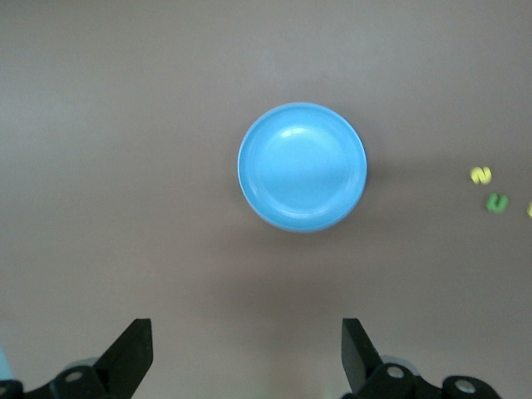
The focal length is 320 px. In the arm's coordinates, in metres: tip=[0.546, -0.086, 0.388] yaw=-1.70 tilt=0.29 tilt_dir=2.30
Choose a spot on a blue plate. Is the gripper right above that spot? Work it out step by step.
Blue plate: at (302, 155)
Going straight down, the gripper lands at: (306, 170)
Offset right in the image ≈ -0.008 m
Offset up in the image ≈ 0.023 m
Image right, in the arm's axes = (cos(yaw), sin(yaw)) = (cos(-1.70), sin(-1.70)) = (-0.129, -0.992)
Image up, in the arm's axes = (-sin(yaw), cos(yaw)) = (0.992, -0.129)
Move = offset right · image right + offset up · image up = -0.008 · (-0.129, -0.992) + 0.023 · (0.992, -0.129) = (0.024, 0.005) m
Goal = tip + move = (0.546, -0.086) + (0.024, 0.005) = (0.570, -0.081) m
Distance to move = √(0.024² + 0.005²) = 0.025 m
Lined up (within 0.02 m)? 0.025 ≥ 0.02, so no
